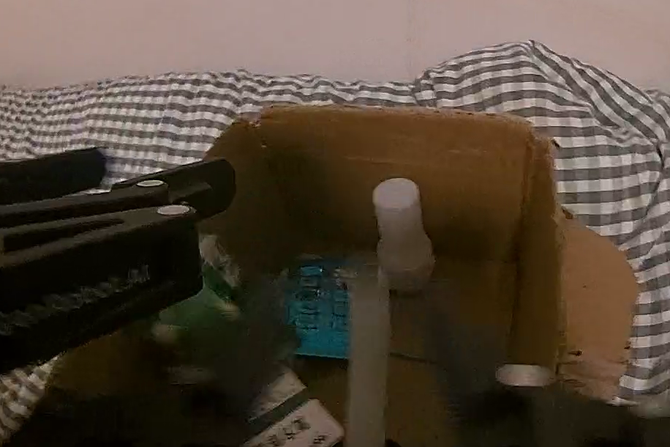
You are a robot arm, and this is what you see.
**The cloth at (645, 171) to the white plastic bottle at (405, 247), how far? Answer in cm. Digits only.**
20.4

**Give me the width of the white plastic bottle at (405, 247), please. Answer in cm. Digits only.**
3.3

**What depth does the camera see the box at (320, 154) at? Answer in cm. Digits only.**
33.7

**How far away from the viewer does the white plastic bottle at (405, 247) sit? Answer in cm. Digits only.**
31.9

